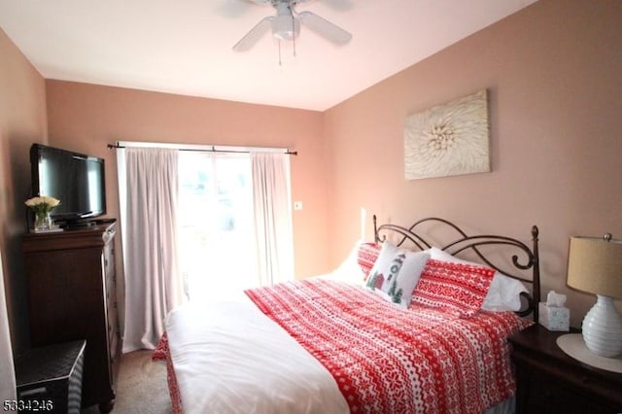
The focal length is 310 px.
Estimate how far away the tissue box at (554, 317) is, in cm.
174.4
